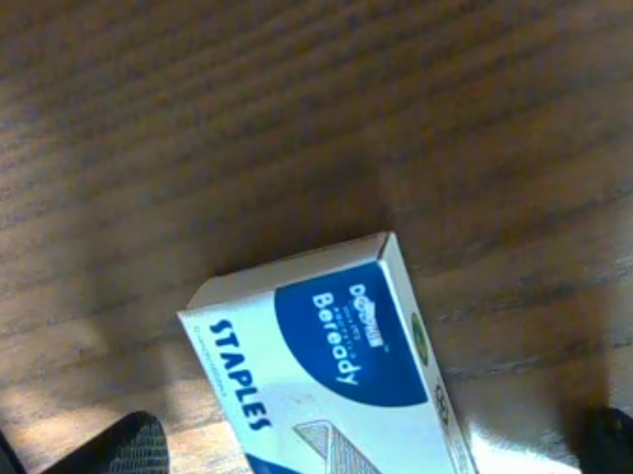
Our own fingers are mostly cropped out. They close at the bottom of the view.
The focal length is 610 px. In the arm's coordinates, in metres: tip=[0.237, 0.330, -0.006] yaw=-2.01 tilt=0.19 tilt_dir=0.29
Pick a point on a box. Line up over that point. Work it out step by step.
Box: at (303, 325)
Going straight down, the gripper lands at: (368, 460)
Error right in the picture: about -0.007 m
Error up in the picture: about 0.027 m
Picture right, in the arm's axes = (cos(yaw), sin(yaw)) = (cos(-2.01), sin(-2.01)) = (-0.425, -0.905)
Picture up, in the arm's axes = (-sin(yaw), cos(yaw)) = (0.905, -0.425)
Move = error right * picture right + error up * picture up = -0.007 * (-0.425, -0.905) + 0.027 * (0.905, -0.425) = (0.027, -0.005) m
Goal = tip + move = (0.237, 0.330) + (0.027, -0.005) = (0.264, 0.325) m
Length of the move = sqrt(0.027^2 + (-0.005)^2) = 0.027 m
Lined up to begin with (within 0.02 m)? 0.027 >= 0.02, so no
